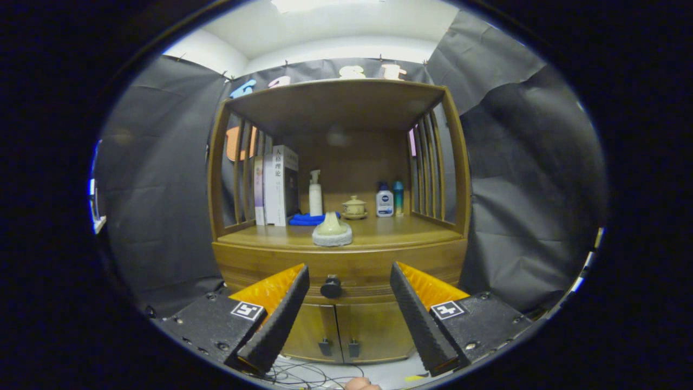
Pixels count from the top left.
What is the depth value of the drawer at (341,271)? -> From the viewpoint of this photo, the drawer at (341,271) is 28 cm away.
